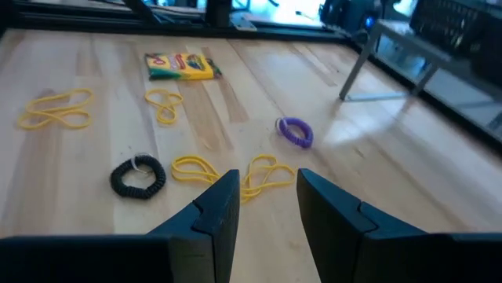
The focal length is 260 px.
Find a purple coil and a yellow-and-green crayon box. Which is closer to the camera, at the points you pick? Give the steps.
Purple coil: at (286, 121), depth ~ 35.7 cm
Yellow-and-green crayon box: at (178, 66), depth ~ 40.6 cm
Comparison: 35.7 < 40.6
Closer: purple coil
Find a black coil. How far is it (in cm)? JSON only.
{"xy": [126, 191], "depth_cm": 23.1}
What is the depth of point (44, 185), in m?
0.225
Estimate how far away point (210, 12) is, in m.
0.529
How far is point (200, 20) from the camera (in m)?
0.550
